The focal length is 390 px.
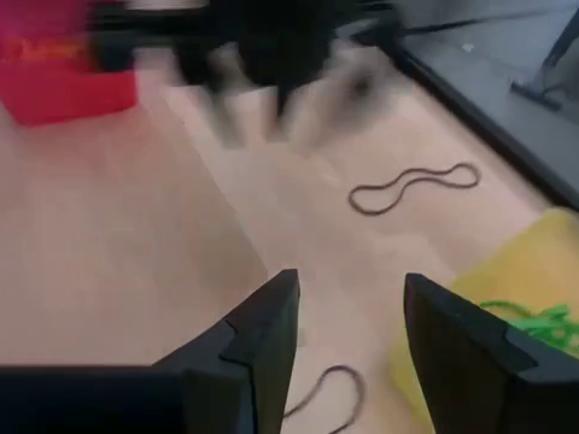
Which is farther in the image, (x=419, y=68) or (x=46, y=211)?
(x=419, y=68)

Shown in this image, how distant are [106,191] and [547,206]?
1.391 ft

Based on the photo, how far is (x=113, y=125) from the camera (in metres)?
0.393

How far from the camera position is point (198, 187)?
355 millimetres

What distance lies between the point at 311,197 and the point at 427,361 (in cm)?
28.0

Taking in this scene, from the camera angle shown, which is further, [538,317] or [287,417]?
[538,317]

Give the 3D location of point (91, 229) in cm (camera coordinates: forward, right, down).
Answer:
(31.8, -15.5, 1.0)

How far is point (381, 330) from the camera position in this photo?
0.940 ft

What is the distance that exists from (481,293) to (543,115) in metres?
2.299

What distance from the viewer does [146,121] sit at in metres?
0.402

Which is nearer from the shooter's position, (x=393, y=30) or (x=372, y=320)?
(x=393, y=30)

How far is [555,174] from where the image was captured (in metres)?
0.391

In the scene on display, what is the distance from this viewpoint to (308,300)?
297mm

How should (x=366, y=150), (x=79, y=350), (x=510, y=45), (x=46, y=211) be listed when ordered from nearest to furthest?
(x=79, y=350), (x=46, y=211), (x=366, y=150), (x=510, y=45)

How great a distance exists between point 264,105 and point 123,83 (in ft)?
0.463

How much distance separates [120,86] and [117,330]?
236mm

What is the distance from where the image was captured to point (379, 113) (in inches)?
17.81

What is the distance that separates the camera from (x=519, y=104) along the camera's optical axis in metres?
2.151

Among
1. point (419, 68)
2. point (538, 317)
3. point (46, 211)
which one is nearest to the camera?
point (538, 317)

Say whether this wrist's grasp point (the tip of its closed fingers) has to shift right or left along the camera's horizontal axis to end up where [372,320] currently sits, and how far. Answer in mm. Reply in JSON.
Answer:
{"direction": "right", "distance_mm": 44}

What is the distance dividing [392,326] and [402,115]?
0.268 metres

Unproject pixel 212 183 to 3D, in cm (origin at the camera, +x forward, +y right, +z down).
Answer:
(35.9, -6.8, -3.0)

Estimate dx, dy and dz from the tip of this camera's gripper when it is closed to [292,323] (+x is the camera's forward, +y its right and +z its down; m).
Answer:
(-0.020, -0.018, 0.005)

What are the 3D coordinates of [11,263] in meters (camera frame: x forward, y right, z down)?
(0.293, -0.198, 0.033)

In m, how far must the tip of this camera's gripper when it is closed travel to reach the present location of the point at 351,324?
0.191

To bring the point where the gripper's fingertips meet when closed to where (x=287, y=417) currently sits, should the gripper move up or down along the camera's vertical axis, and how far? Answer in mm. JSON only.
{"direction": "down", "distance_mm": 107}

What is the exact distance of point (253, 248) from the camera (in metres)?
0.321
